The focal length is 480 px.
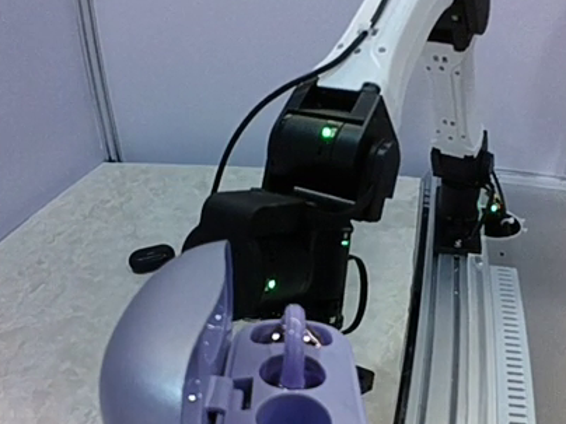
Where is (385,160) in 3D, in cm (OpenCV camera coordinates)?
(6.4, -3.3, 29.2)

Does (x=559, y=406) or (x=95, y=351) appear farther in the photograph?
(x=95, y=351)

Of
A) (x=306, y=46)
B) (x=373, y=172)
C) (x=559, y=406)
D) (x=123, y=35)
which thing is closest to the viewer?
(x=373, y=172)

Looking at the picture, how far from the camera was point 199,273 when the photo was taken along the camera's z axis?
0.085m

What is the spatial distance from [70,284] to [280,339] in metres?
0.625

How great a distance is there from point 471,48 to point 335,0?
0.418m

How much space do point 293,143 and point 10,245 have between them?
0.662m

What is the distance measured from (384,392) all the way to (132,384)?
42.3 centimetres

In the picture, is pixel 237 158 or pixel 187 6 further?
pixel 237 158

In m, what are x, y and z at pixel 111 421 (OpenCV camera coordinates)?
(-0.024, 0.029, 0.060)

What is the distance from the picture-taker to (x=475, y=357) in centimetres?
46.1

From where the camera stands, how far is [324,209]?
0.295 meters

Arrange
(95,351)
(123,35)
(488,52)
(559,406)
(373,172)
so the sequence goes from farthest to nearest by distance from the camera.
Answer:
1. (123,35)
2. (488,52)
3. (95,351)
4. (559,406)
5. (373,172)

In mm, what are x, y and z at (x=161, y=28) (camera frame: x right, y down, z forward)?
(-252, -385, 929)

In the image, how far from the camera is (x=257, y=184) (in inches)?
34.45

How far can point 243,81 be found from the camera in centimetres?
93.4

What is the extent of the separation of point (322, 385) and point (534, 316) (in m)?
0.521

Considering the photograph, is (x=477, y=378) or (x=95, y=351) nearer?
(x=477, y=378)

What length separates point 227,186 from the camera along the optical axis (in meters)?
0.875

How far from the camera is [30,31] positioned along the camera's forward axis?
0.805 meters

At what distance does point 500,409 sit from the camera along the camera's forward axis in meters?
0.398

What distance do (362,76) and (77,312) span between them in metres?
0.473

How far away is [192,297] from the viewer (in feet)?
0.257
